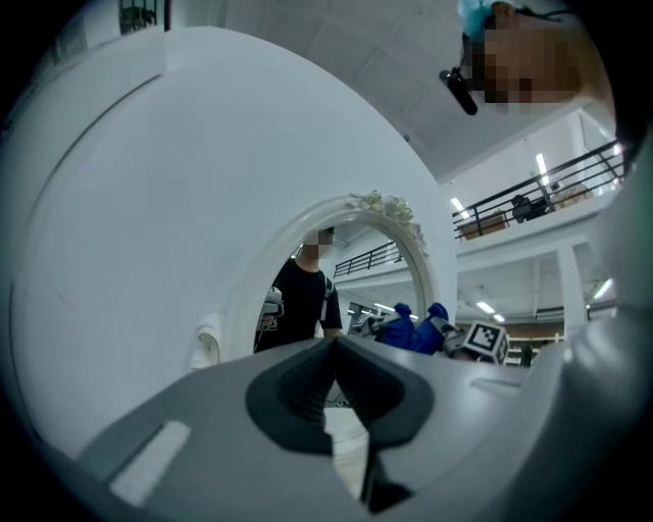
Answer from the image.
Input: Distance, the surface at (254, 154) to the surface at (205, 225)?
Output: 0.191 m
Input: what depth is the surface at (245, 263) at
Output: 0.236 m
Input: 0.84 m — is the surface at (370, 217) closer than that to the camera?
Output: Yes
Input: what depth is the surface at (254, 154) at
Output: 0.278 m
